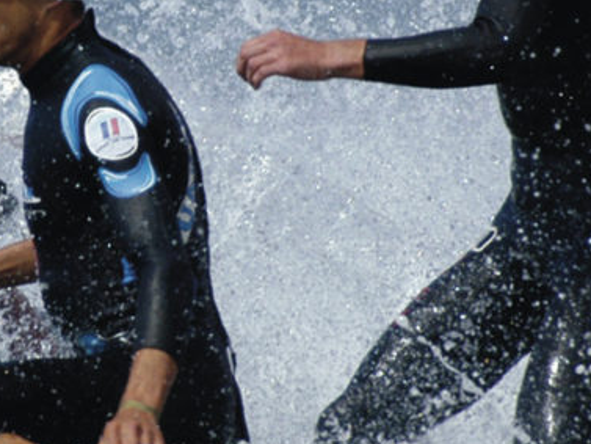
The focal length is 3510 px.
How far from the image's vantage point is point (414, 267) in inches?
569

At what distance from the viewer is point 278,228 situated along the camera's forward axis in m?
14.9

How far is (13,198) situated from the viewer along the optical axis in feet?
35.5

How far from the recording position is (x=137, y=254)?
7.37 metres

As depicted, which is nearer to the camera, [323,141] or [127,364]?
[127,364]

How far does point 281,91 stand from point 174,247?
11252mm

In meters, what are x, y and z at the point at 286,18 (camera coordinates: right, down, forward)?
(-0.07, -1.49, 25.64)

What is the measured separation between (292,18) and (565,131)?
55.5 ft

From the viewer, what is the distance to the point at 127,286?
8038 millimetres

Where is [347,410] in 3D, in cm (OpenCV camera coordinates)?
(13, 49, 909)

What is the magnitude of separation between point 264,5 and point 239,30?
97.3 inches

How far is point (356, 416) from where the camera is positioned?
357 inches

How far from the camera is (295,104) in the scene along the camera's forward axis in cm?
1801

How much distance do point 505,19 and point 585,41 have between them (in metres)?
0.43

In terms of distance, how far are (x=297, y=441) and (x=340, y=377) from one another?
113 centimetres

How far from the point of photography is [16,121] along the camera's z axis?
519 inches

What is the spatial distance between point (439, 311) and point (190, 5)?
55.8 ft

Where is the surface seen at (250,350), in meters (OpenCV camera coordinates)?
(-0.17, 0.48, 13.15)

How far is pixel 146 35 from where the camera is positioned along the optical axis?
23.8m

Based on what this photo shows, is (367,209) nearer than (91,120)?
No

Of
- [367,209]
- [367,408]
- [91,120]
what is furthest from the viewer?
[367,209]

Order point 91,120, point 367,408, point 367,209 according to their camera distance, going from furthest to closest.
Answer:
point 367,209
point 367,408
point 91,120
